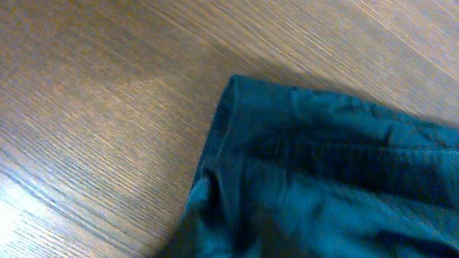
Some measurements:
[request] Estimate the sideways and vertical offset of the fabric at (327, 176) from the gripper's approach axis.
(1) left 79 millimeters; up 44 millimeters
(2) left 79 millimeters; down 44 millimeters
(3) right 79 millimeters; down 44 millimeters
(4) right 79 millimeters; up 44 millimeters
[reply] (3) right 79 millimeters; down 44 millimeters
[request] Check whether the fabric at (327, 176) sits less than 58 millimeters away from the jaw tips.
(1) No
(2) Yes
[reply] (1) No
